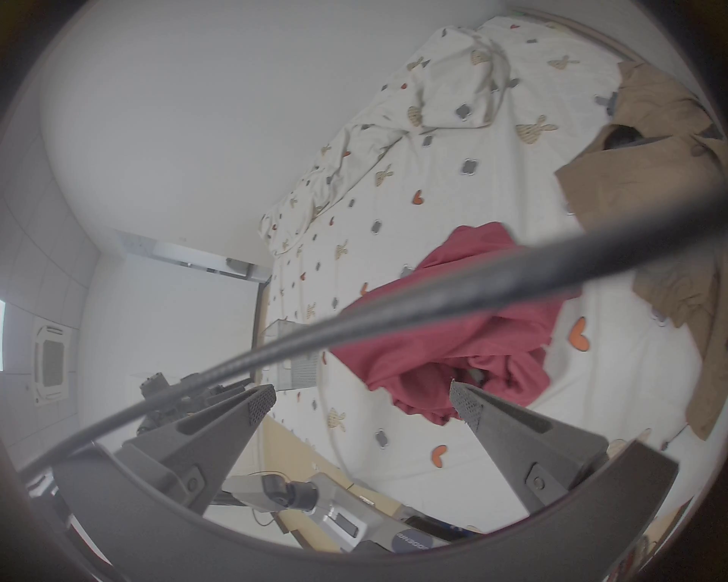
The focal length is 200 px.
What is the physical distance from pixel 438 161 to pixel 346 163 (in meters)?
0.415

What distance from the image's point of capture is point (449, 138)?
387mm

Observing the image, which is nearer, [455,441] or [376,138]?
[455,441]

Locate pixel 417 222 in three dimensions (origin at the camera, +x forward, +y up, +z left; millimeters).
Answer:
(430, 158, -124)

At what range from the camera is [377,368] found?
0.219m

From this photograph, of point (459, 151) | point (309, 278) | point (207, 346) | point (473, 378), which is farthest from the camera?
point (207, 346)

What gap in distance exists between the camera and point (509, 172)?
0.886ft

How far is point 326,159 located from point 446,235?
81.3 cm

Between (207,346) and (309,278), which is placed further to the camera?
(207,346)

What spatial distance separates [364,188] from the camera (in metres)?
0.638

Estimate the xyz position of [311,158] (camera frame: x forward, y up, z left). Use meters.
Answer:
(1.001, 0.780, 0.305)

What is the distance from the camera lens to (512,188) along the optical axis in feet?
0.870

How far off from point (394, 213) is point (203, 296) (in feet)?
10.891

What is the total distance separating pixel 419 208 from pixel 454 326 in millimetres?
356

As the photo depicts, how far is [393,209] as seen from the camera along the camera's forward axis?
50.5 centimetres

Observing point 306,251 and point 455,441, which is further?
point 306,251

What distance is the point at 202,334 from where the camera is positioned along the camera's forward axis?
2389mm

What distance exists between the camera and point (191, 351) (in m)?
2.201

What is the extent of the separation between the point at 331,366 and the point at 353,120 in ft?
2.971

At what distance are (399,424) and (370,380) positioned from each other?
0.217m

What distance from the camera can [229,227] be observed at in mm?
1561

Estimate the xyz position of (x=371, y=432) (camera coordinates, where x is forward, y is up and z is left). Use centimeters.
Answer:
(40.4, -32.9, -1.9)

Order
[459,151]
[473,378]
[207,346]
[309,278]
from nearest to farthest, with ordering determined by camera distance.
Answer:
[473,378] < [459,151] < [309,278] < [207,346]
